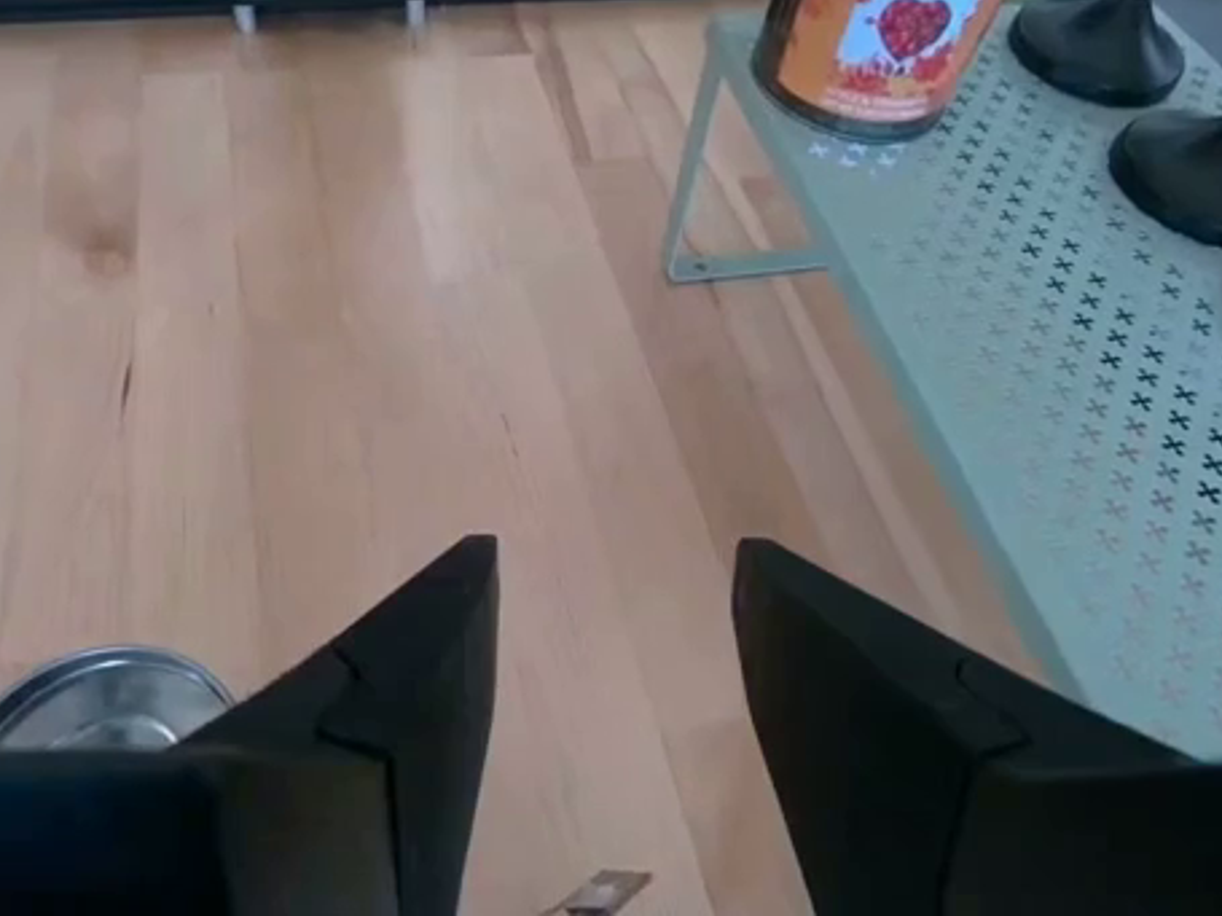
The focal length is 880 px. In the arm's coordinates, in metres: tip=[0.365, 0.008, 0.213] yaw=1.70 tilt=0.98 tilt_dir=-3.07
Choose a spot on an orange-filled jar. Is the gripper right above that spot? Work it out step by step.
Orange-filled jar: pixel (879, 12)
Where the gripper would land: (524, 874)
Error right in the image: about 0.102 m
Error up in the image: about 0.226 m
Image right, in the arm's axes = (cos(yaw), sin(yaw)) = (cos(1.70), sin(1.70)) = (-0.129, 0.992)
Image up, in the arm's axes = (-sin(yaw), cos(yaw)) = (-0.992, -0.129)
Move = error right * image right + error up * image up = 0.102 * (-0.129, 0.992) + 0.226 * (-0.992, -0.129) = (-0.237, 0.072) m
Target = tip + move = (0.365, 0.008) + (-0.237, 0.072) = (0.128, 0.080) m
Distance to move = sqrt((-0.237)^2 + 0.072^2) = 0.248 m
Lined up (within 0.02 m)? 0.248 >= 0.02, so no
